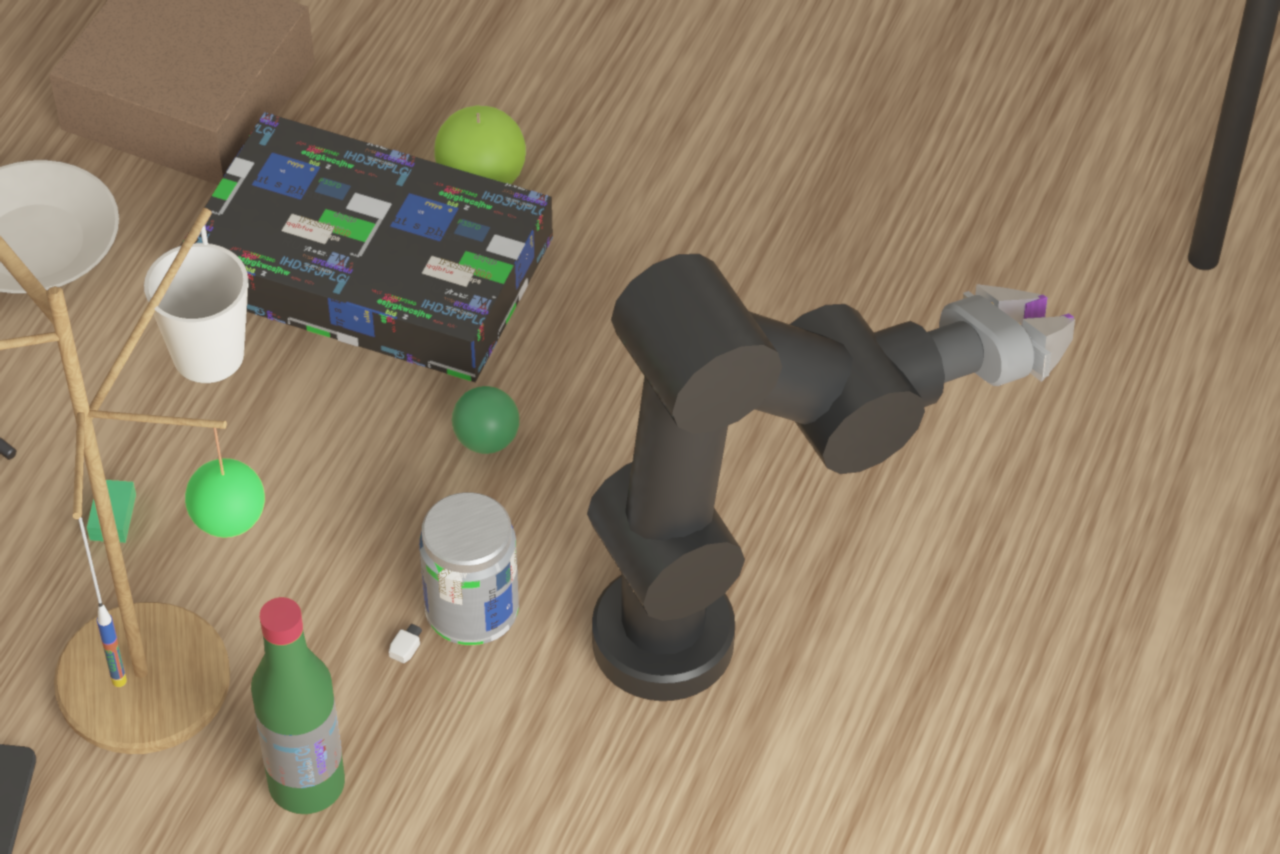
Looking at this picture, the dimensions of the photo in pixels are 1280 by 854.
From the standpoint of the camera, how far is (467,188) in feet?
8.705

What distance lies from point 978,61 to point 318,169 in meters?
0.631

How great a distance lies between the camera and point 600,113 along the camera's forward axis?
9.140 feet

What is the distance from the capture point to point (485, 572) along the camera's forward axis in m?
2.354

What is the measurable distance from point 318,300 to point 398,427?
5.14 inches

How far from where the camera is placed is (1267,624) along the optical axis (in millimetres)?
2447

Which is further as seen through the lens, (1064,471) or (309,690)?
(1064,471)

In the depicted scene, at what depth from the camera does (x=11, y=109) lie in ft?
9.136

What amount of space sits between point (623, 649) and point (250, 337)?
47.3 cm

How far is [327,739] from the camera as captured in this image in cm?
227.2

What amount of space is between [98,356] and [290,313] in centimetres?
16.9

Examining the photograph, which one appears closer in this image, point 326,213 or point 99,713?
point 99,713

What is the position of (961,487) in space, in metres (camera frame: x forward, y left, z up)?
(2.529, -0.268, -0.050)

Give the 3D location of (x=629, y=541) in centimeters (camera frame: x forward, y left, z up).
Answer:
(228.2, 0.8, -8.6)

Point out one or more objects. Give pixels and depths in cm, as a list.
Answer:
- plug (405,643): 241.8 cm

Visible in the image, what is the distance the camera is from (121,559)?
2.270 metres

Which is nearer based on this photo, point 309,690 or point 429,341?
point 309,690

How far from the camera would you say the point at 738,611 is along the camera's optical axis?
2452 mm
